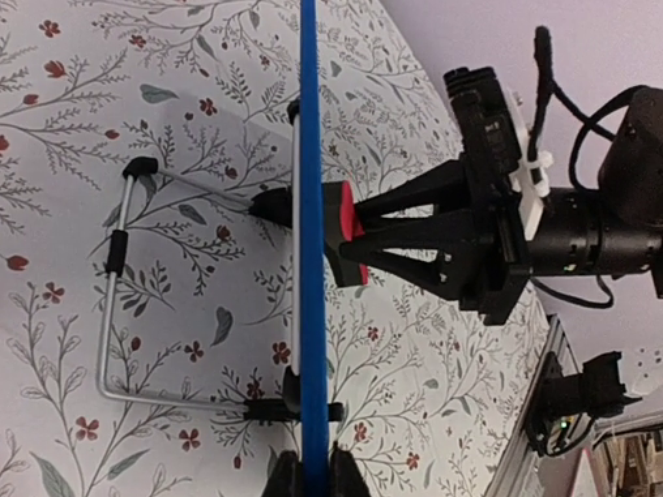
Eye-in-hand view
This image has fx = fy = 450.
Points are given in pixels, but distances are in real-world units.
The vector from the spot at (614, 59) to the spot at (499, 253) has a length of 58.3 cm.
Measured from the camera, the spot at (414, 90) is 64.1 cm away.
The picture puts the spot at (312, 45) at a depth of 14.3 cm.
